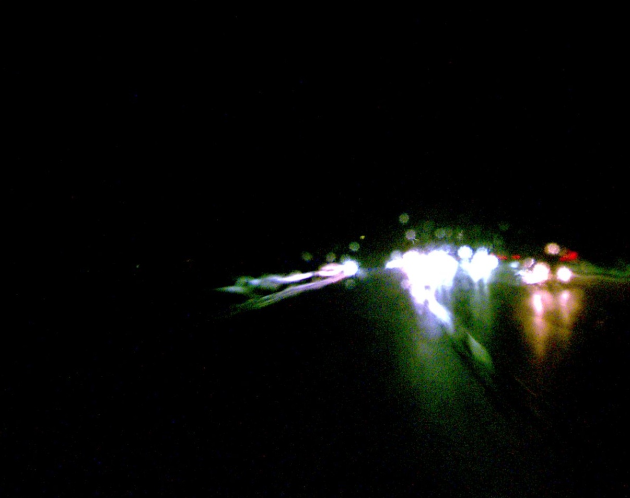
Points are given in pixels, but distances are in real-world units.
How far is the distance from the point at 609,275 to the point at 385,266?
4992 cm

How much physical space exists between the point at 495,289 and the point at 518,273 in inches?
99.8

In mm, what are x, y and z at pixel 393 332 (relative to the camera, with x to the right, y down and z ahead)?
(1775, 1895, 10718)

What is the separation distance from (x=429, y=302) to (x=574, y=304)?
509cm

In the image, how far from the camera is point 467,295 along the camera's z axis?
64.5 ft

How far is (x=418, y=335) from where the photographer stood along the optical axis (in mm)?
10041

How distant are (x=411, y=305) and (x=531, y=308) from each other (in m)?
3.93

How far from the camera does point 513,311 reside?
1354 cm

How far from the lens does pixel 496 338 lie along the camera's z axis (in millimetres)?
9142

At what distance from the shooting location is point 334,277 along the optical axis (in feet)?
96.1

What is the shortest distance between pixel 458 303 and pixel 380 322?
5435 millimetres

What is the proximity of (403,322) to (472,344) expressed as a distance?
3.46m

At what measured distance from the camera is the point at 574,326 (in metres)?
10.1

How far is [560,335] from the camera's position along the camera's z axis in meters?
9.31

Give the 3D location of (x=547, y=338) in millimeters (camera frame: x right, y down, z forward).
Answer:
(4629, 1776, 8958)

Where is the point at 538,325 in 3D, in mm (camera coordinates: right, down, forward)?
(5199, 1771, 10509)

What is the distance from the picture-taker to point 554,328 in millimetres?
9979

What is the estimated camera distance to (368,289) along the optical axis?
26.3 m
